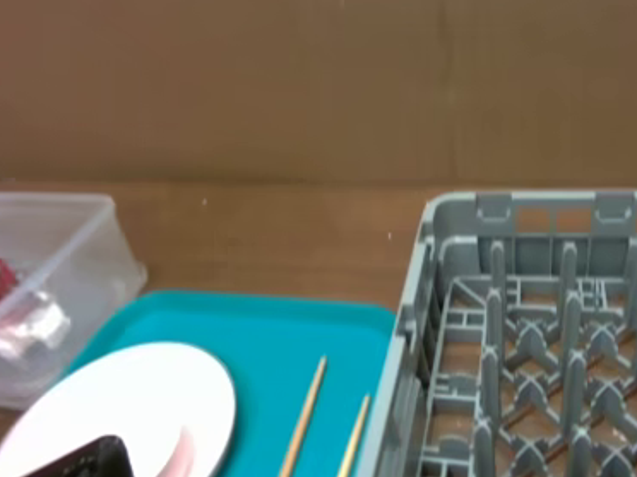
Would a rightward sideways sweep of the gripper, in the camera's view, be the direction that could clip the chopstick at 314,392? Return JSON.
Answer:
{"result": "no"}
With x increasing rightward, is the step dx from the dish rack at 629,320 to the image centre positive? Return JSON.
Answer:
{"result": "no"}
